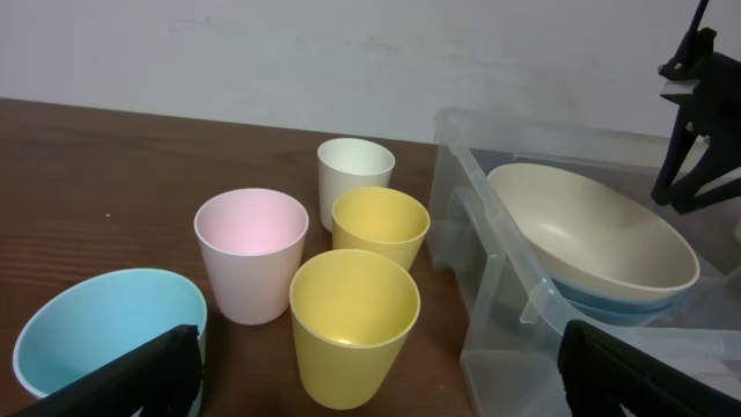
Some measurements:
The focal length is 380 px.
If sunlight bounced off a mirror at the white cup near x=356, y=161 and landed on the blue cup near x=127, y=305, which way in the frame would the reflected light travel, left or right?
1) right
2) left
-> 2
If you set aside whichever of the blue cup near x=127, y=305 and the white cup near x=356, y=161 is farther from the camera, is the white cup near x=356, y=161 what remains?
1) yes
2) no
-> 2
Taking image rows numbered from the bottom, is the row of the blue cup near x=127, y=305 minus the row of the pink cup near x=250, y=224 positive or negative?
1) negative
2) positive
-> 1
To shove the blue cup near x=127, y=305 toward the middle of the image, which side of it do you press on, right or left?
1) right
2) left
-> 2
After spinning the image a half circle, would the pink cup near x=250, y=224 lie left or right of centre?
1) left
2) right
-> 2
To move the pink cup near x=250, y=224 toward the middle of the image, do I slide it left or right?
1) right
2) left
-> 1
